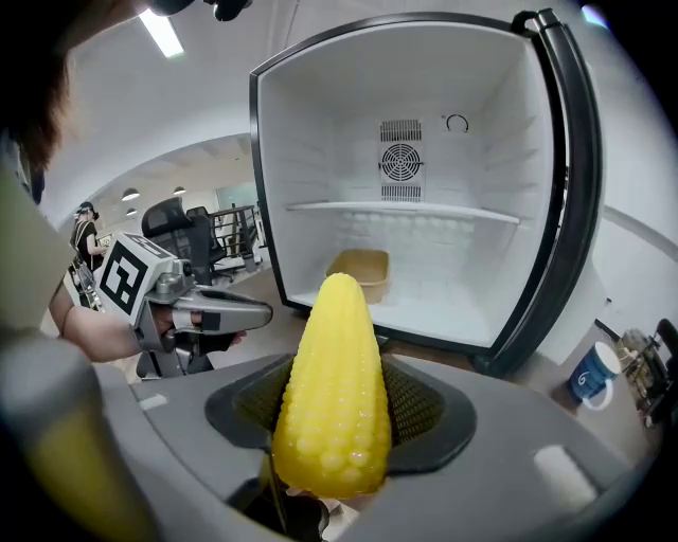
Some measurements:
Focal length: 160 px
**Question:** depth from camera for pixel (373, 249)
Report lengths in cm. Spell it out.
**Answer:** forty centimetres

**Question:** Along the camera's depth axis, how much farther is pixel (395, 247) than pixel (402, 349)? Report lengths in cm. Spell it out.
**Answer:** fourteen centimetres

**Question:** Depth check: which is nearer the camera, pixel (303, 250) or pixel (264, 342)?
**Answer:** pixel (264, 342)

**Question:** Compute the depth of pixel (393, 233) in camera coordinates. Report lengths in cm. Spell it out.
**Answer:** thirty-nine centimetres

